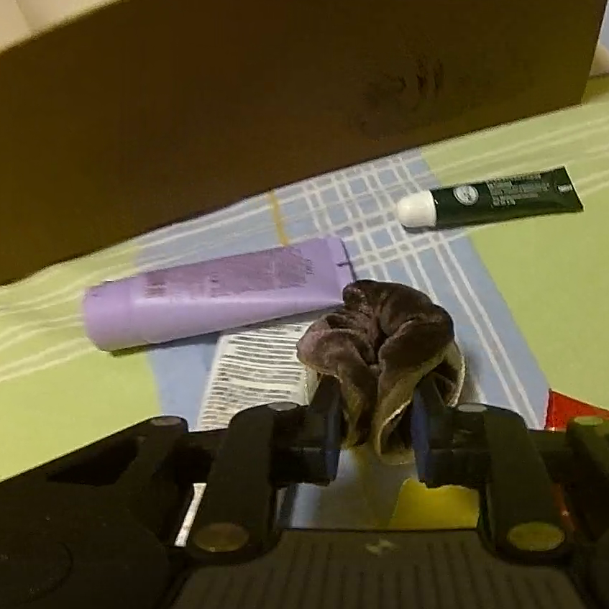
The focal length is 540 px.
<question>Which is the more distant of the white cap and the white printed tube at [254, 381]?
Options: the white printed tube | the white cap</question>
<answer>the white cap</answer>
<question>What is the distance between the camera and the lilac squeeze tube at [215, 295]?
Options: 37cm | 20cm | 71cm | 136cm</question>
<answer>20cm</answer>
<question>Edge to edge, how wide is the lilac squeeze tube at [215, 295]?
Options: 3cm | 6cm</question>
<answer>3cm</answer>
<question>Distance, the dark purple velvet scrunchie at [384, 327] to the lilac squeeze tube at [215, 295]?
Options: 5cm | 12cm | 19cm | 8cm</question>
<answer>8cm</answer>
